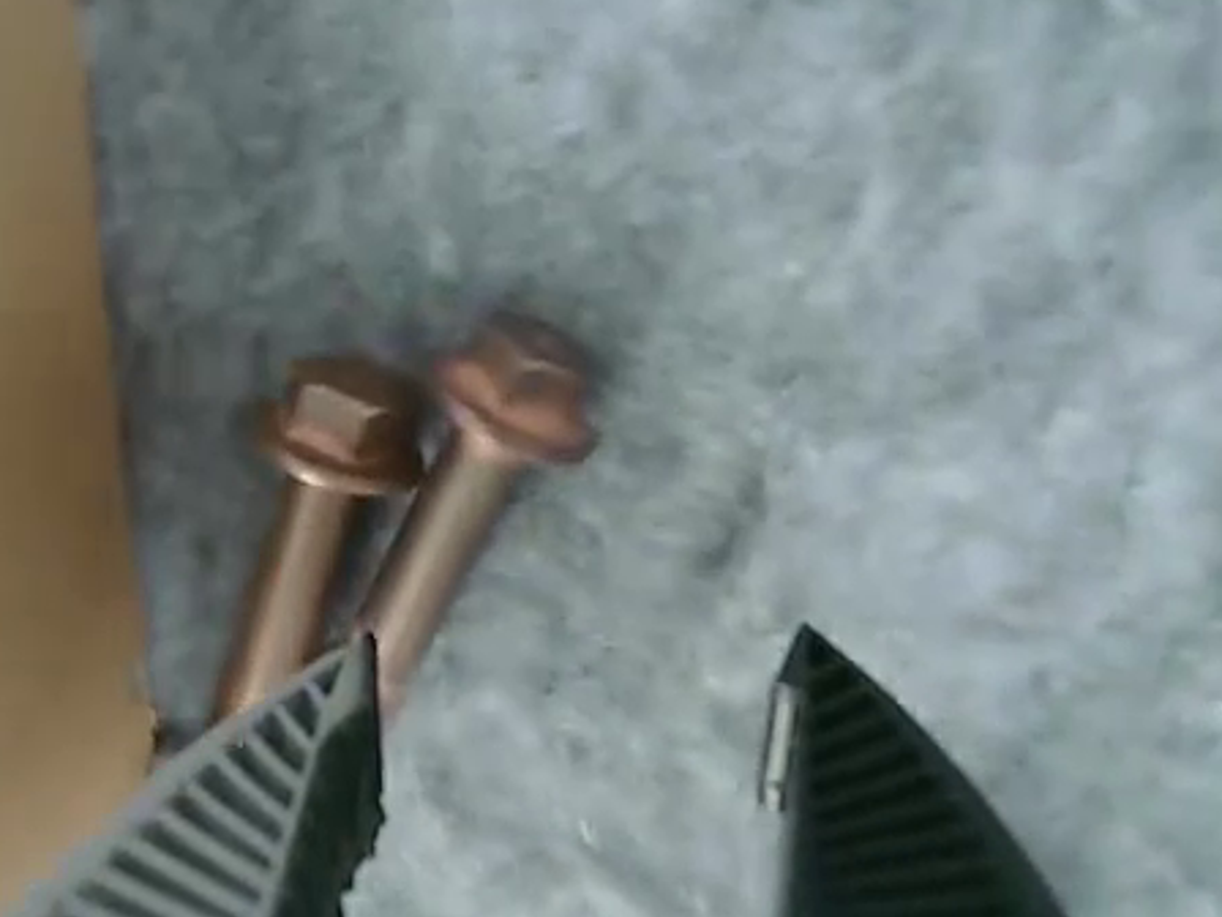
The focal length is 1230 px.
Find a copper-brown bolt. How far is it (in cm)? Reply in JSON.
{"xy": [514, 386], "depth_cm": 13.9}
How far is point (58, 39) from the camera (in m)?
0.152
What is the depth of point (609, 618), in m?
0.155
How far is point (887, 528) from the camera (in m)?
0.148
